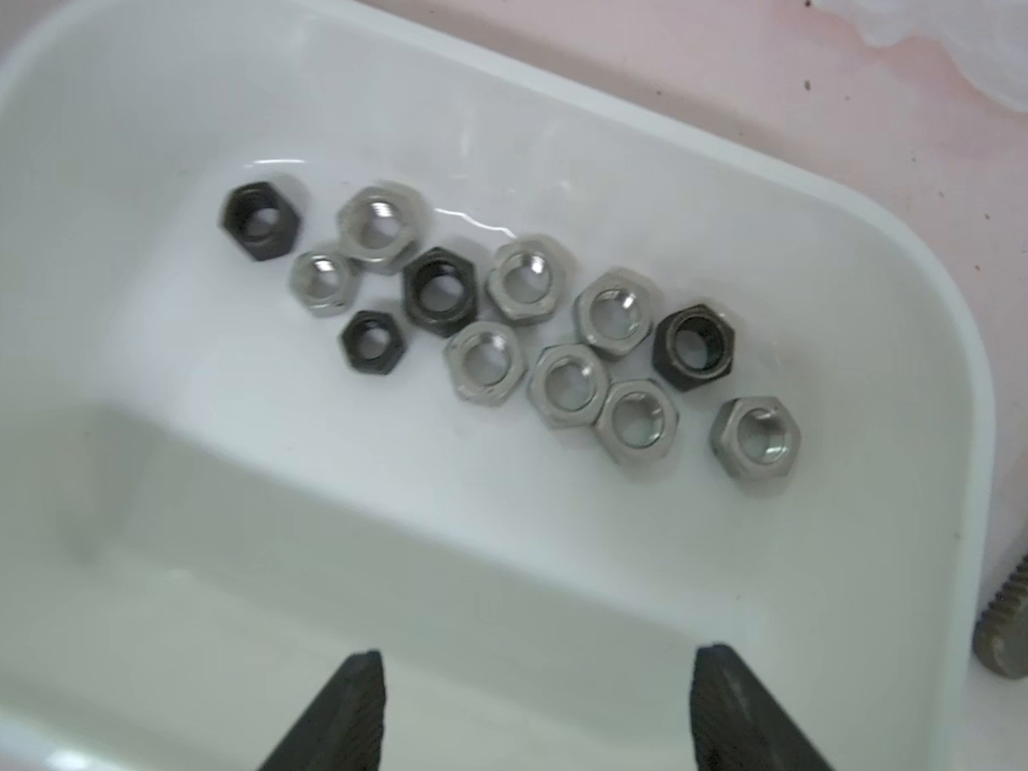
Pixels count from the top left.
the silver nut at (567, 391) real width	27 mm
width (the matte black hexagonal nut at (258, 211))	25 mm
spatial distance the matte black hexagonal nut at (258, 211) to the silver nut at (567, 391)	119 mm
